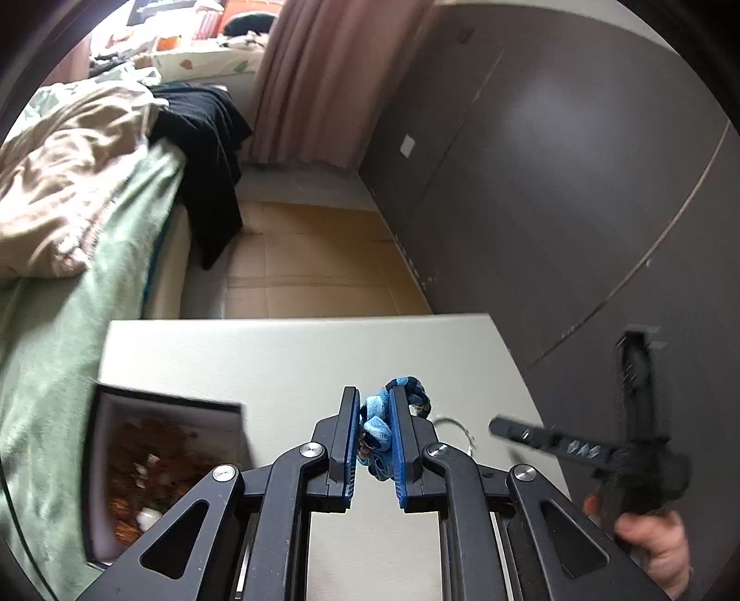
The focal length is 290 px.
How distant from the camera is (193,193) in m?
0.56

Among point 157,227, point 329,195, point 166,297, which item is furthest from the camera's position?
point 329,195

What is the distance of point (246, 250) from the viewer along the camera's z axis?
89.0 cm

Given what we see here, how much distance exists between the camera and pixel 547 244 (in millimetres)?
584

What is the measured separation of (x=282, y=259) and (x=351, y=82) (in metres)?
0.95

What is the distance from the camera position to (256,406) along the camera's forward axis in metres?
0.20

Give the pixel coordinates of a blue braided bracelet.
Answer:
[377,428]

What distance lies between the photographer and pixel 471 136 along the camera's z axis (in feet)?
2.47

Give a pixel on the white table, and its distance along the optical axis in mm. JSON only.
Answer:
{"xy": [287, 365], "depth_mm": 229}

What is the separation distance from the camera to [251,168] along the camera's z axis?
1207 mm

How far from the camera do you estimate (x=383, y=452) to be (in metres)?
0.10

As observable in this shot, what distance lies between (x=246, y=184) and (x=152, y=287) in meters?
0.94

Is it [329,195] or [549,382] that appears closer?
[549,382]

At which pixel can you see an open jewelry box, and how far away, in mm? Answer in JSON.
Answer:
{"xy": [162, 467], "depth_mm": 128}

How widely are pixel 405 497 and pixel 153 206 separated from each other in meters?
0.50

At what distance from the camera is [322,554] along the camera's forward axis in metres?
0.15

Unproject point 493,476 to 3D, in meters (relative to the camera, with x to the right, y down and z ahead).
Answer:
(0.035, 0.045, 0.069)

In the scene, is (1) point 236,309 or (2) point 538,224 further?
(1) point 236,309

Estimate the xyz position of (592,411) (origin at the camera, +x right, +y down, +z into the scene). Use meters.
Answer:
(0.494, 0.201, 0.475)

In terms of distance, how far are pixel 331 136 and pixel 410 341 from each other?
1.38 metres
